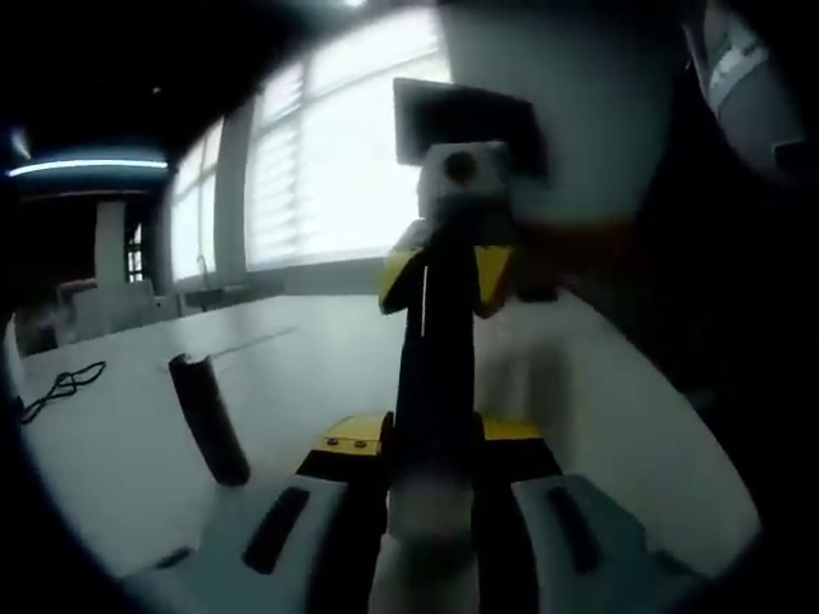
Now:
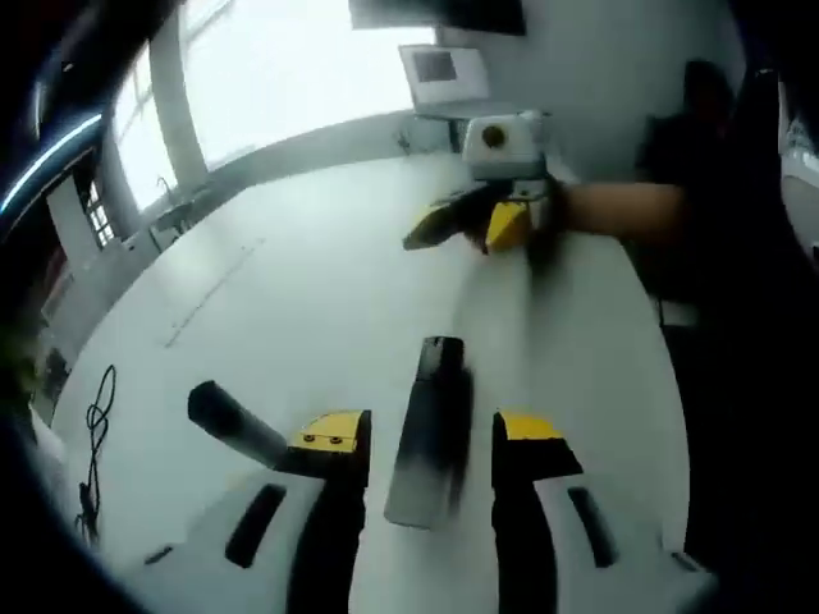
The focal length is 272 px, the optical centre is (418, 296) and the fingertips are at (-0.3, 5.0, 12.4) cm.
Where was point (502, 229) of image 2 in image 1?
[496, 281]
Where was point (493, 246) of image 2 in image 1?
[490, 304]
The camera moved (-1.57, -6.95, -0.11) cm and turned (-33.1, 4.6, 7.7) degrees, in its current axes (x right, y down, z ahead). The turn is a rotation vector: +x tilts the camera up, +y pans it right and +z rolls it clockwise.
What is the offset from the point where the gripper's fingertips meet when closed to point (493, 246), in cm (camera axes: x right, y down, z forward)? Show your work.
In image 1: (490, 304)
Lens distortion: small
With the camera's turn undone = (490, 304) rotated by (33.1, -4.6, -7.7) degrees = (466, 121)
Shift in y = 121 - 246 = -125 px
Pixels from centre = 121 - 296 = -175 px
Depth = (focal length * move down - pixels from centre * move ahead) / shift = (272 * (-6.95) - (-175) * (-0.11)) / (-125) = (-1890.4 - 19.25) / (-125) = -1909.65 / (-125) = 15.3 cm
Right of the camera ≈ 4.4 cm
Down from the camera ≈ -3.0 cm
From the fingertips = (right, down, depth) - fingertips = (4.4, -3.0, 15.3) - (-0.3, 5.0, 12.4) = (4.7, -8.0, 2.9) cm
If I closed now, would that point be between the fingertips? no
